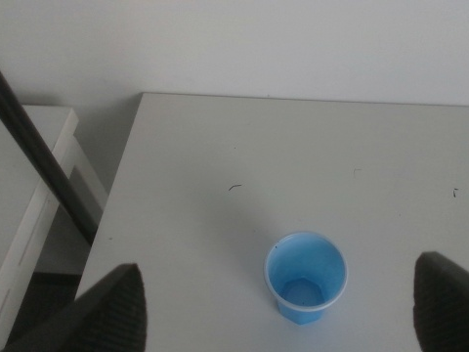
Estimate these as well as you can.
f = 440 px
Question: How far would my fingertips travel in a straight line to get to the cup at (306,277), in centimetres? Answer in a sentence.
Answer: The fingertips are 34.7 cm from the cup at (306,277).

